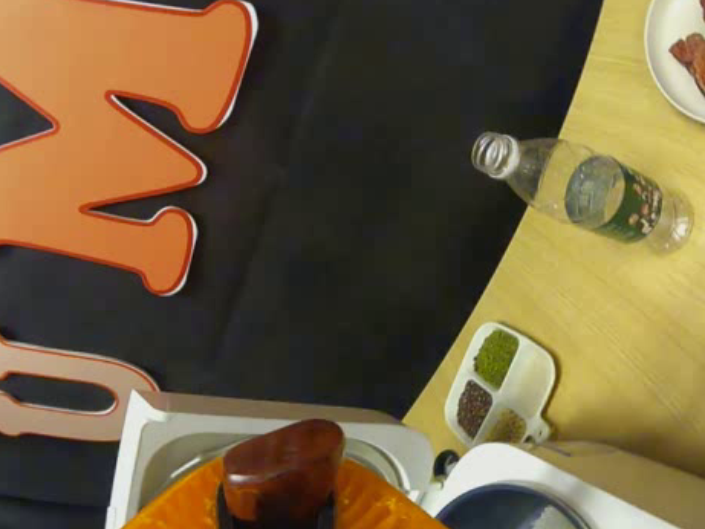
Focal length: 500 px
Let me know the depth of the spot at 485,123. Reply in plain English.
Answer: It's about 54.4 cm away.
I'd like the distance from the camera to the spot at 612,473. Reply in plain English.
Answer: The spot at 612,473 sits about 24.2 cm away.
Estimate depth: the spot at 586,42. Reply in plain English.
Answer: Roughly 50.5 cm.
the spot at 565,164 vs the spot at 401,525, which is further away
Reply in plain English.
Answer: The spot at 565,164 lies farther out.
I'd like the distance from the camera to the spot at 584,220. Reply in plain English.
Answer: 35.0 cm.
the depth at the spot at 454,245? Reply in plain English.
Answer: 63.3 cm, roughly.
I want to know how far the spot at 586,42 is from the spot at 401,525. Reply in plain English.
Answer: About 62.3 cm.
